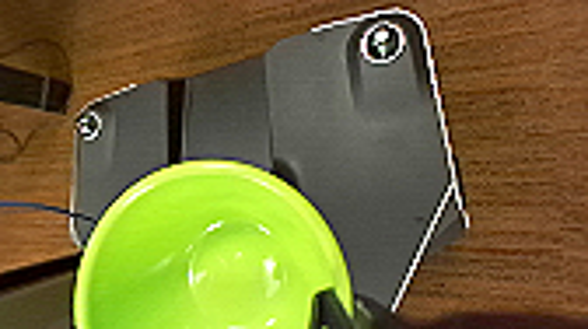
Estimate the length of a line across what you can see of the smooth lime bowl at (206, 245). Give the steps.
Physical span ~ 11.4 cm
Endpoints: (85, 245), (337, 245)
Apparent span = 337 - 85 = 252 px
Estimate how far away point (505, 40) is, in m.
0.495
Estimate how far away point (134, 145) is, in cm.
56.7
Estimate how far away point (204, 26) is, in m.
0.747
